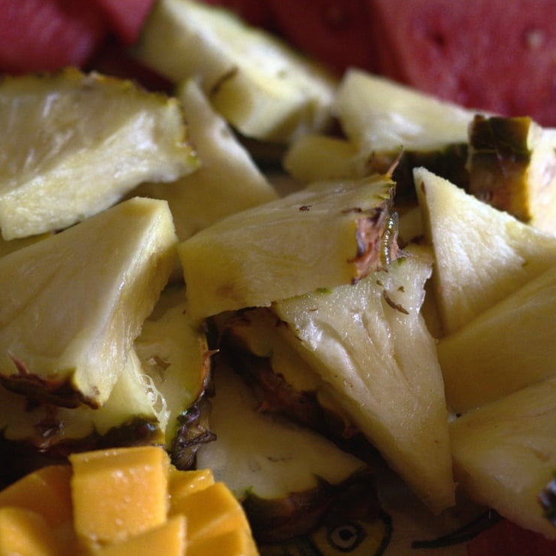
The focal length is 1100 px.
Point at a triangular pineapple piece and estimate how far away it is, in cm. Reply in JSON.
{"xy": [62, 303], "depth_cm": 23.3}
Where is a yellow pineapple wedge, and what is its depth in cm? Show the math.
Position in the image: (382, 369)
Edges: (343, 285), (445, 508)
Apparent span = √((445 − 343)² + (508 − 285)²) = 245 px
Physical span ≈ 5.3 cm
Distance from the camera = focal length × physical span / apparent span = 1100 × 5.3 / 245 = 23.8 cm
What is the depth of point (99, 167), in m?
0.269
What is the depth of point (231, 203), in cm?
28.4
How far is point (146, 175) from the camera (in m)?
0.276
